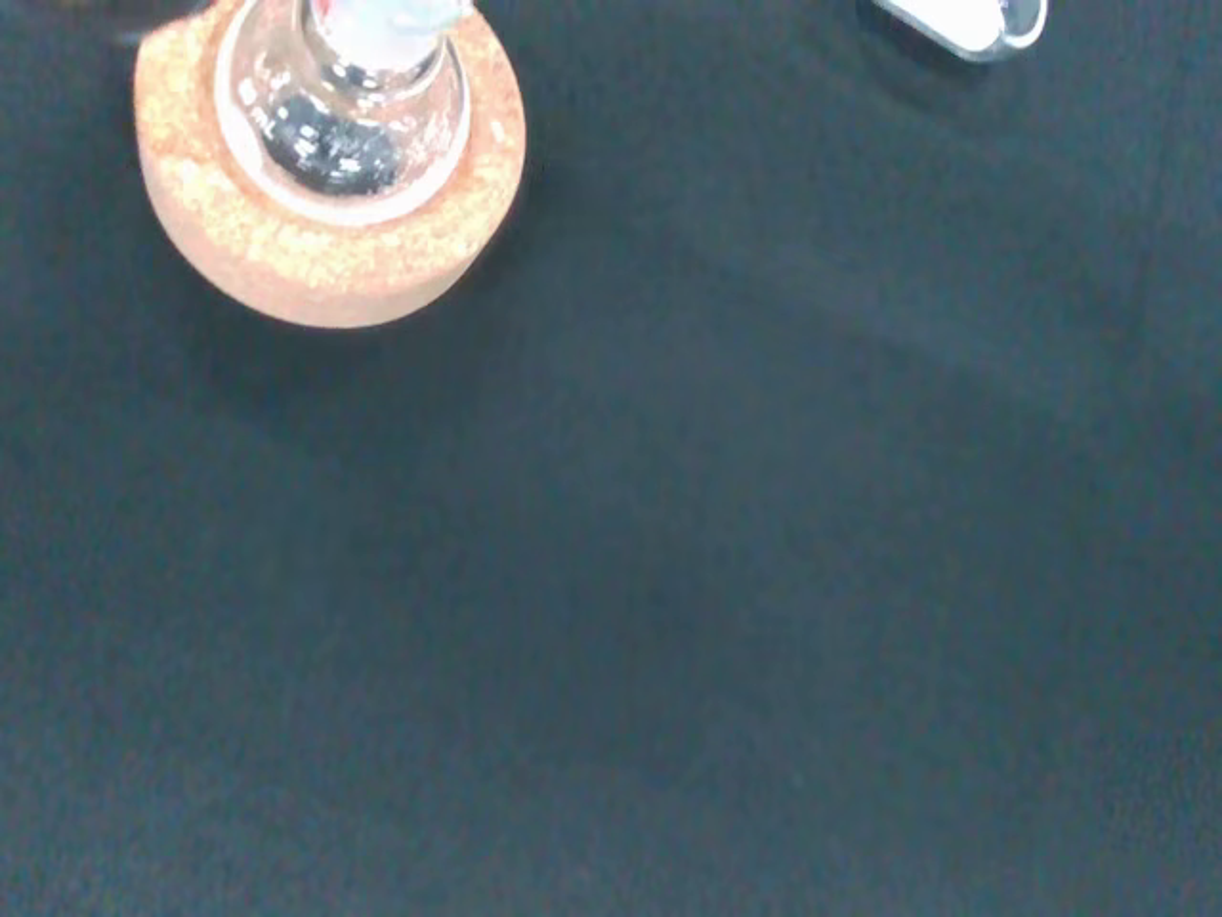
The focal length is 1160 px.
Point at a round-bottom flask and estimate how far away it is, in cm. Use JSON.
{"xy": [340, 94], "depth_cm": 22.2}
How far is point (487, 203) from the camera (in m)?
0.249
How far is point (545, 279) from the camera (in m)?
0.282
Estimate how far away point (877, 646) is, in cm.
30.1
